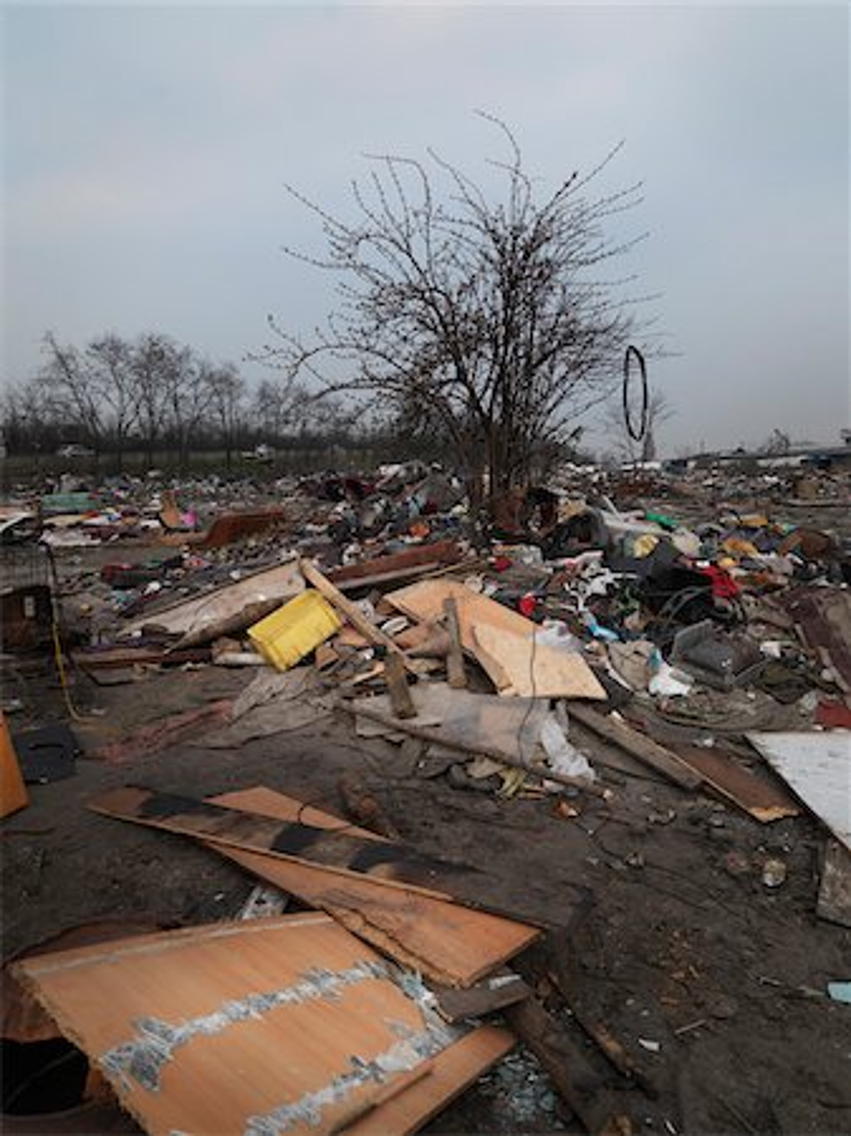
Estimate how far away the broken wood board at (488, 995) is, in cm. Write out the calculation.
Edge pixels: (439, 1012), (529, 986)
True span: about 28.7 cm
Span in pixels = sqrt((529 - 439)^2 + (1012 - 986)^2) = 94 px
Focal length: about 760 px
Distance from the camera = focal length * true span / span in pixels = 760 * 28.7 / 94 = 232.0 cm
